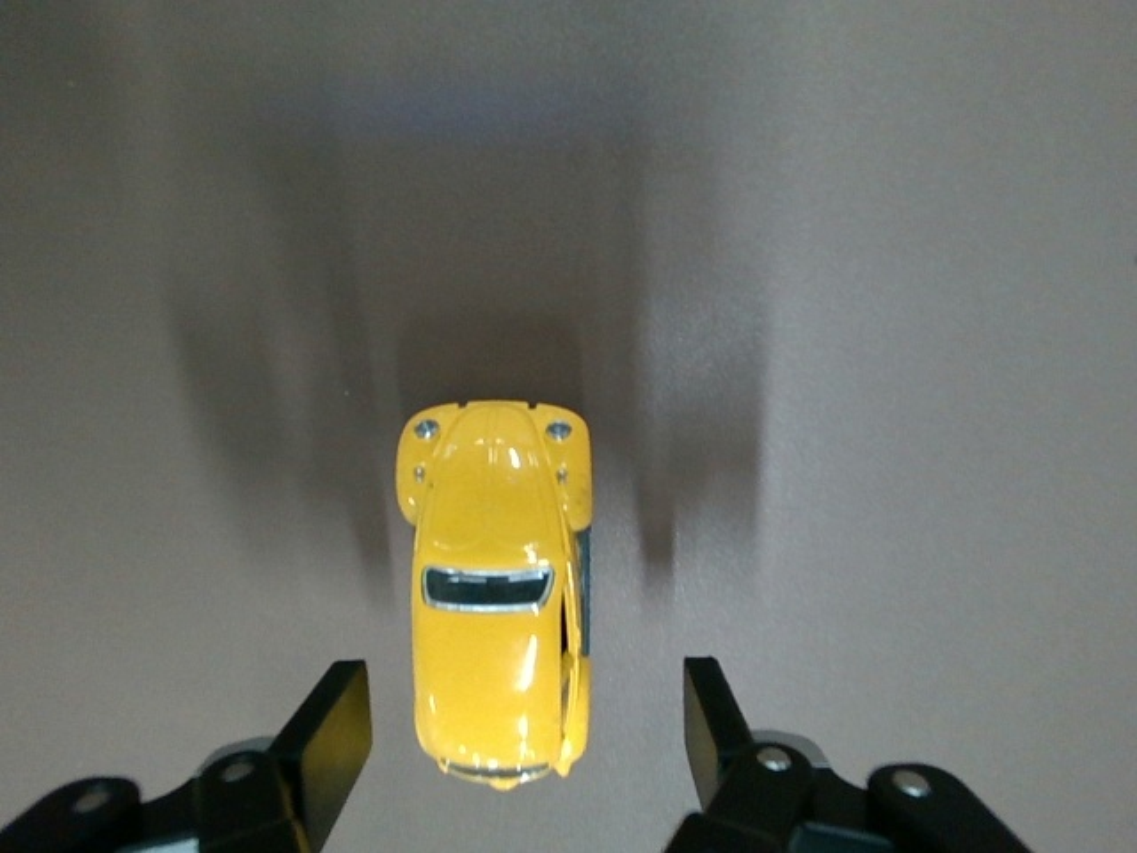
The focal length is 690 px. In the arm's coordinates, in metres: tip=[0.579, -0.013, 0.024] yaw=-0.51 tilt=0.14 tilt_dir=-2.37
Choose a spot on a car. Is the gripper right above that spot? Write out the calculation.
Car: pixel (492, 587)
Where the gripper would land: (527, 679)
Error right in the picture ~ -0.004 m
Error up in the picture ~ 0.034 m
Picture right, in the arm's axes = (cos(yaw), sin(yaw)) = (cos(-0.51), sin(-0.51)) = (0.873, -0.488)
Picture up, in the arm's axes = (-sin(yaw), cos(yaw)) = (0.488, 0.873)
Move = error right * picture right + error up * picture up = -0.004 * (0.873, -0.488) + 0.034 * (0.488, 0.873) = (0.013, 0.032) m
Target = tip + move = (0.579, -0.013) + (0.013, 0.032) = (0.592, 0.019) m
Length of the move = sqrt(0.013**2 + 0.032**2) = 0.035 m
Lined up (within 0.02 m)? 0.035 >= 0.02, so no
